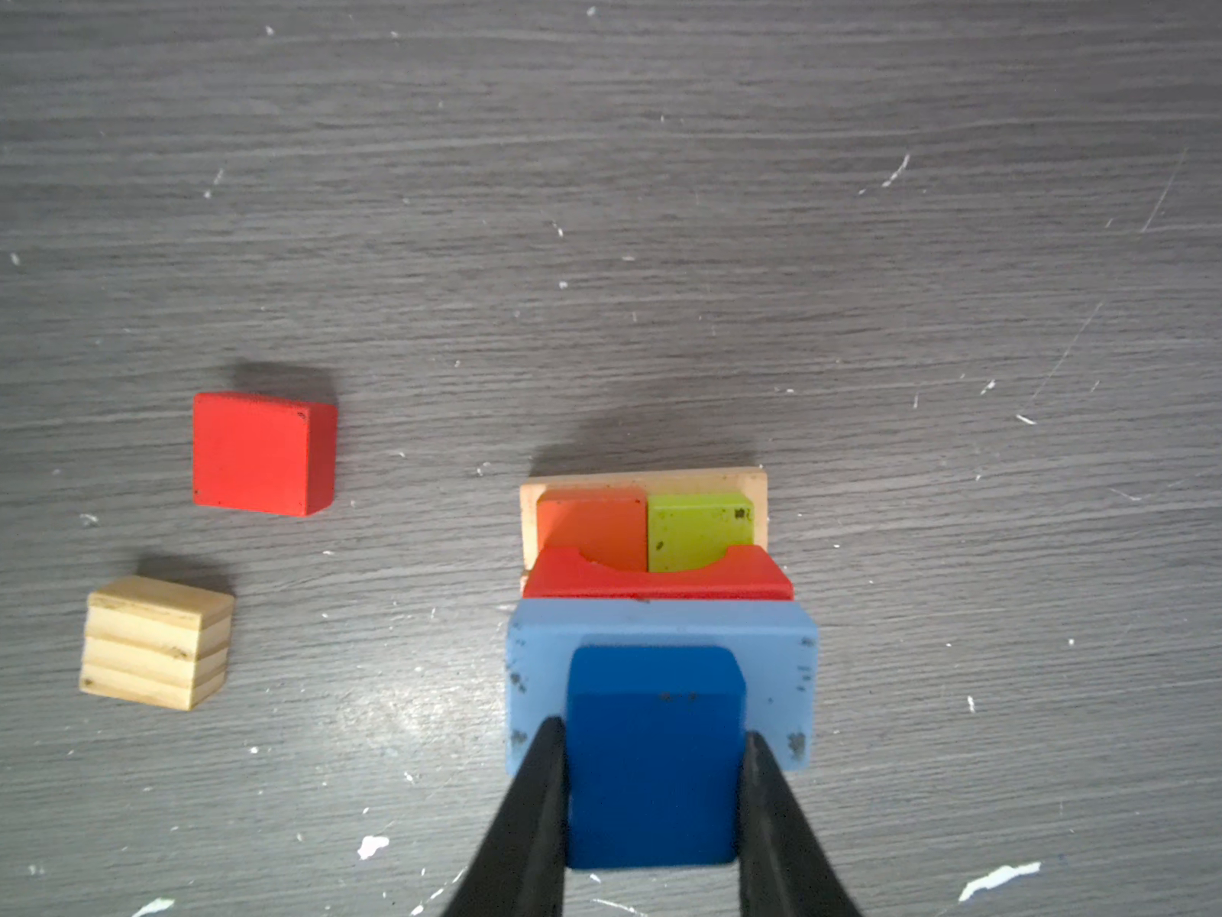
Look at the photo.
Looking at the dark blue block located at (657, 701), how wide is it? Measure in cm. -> Approximately 2.8 cm
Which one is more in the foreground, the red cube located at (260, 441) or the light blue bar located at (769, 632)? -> The light blue bar
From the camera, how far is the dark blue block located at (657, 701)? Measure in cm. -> Approximately 8.0 cm
